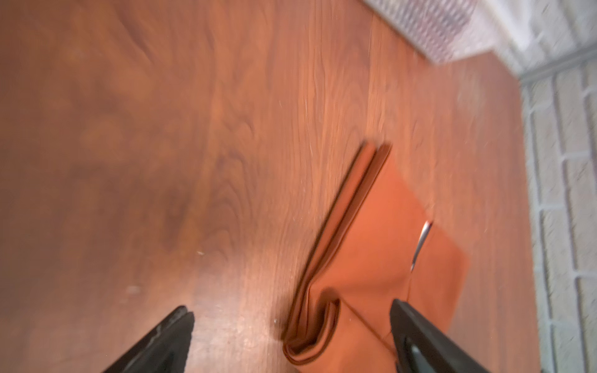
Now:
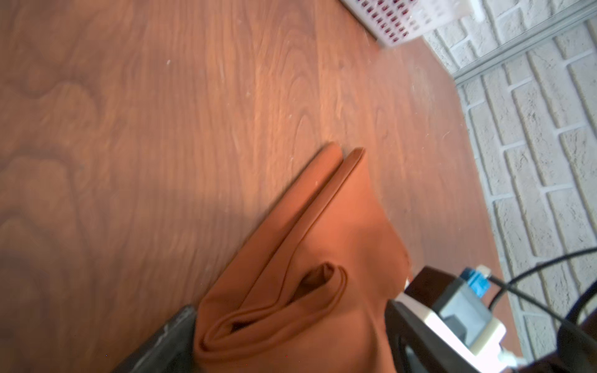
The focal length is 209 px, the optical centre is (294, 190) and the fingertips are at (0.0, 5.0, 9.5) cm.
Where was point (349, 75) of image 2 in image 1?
[394, 94]
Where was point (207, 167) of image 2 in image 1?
[296, 165]
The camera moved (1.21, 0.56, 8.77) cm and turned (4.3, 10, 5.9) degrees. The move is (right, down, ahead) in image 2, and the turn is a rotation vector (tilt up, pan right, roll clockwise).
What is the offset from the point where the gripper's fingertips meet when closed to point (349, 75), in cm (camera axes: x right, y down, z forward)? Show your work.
Match in image 1: (394, 94)
Lens distortion: small
Without the rotation = (394, 94) rotated by (-4.3, -10, -5.9) degrees = (342, 110)
Parallax in y = 110 - 75 = 35 px
Pixels from centre = 110 - 190 = -80 px
Depth = (focal length * move down - pixels from centre * move ahead) / parallax = (209 * 0.56 - (-80) * 8.77) / 35 = (117.04 - (-701.6)) / 35 = 818.64 / 35 = 23.4 cm
Right of the camera ~ 6.2 cm
Down from the camera ~ -12.2 cm
Offset = (right, down, depth) - fingertips = (6.2, -12.2, 23.4) - (0.0, 5.0, 9.5) = (6.2, -17.2, 13.9) cm
Between the fingers? no
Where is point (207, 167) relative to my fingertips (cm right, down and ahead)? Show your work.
Match in image 1: (296, 165)
Lens distortion: small
Without the rotation = (296, 165) rotated by (-4.3, -10, -5.9) degrees = (258, 182)
Parallax in x = 258 - 207 = 51 px
Pixels from centre = 258 - 294 = -36 px
Depth = (focal length * move right - pixels from centre * move ahead) / parallax = (209 * 1.21 - (-36) * 8.77) / 51 = (252.89 - (-315.72)) / 51 = 568.61 / 51 = 11.1 cm
Right of the camera = (x - centre x) * depth / focal length = (207 - 294) * 11.1 / 209 = -4.6 cm
Down from the camera = (y - centre y) * depth / focal length = (167 - 190) * 11.1 / 209 = -1.2 cm
Offset = (right, down, depth) - fingertips = (-4.6, -1.2, 11.1) - (0.0, 5.0, 9.5) = (-4.6, -6.2, 1.6) cm
Between the fingers? no
